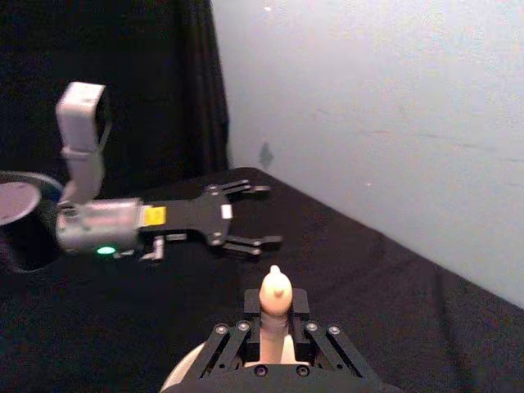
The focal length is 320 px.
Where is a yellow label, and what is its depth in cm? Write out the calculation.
Pixel: (153, 214)
Edge pixels: (143, 216), (165, 215)
Span in the image = √((165 − 143)² + (216 − 215)²) = 22 px
Actual span ≈ 2.3 cm
Distance = focal length × actual span ÷ span in the image = 320 × 2.3 ÷ 22 = 33.5 cm
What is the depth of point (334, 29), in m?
0.515
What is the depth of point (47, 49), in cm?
73.2
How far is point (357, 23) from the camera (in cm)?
47.4
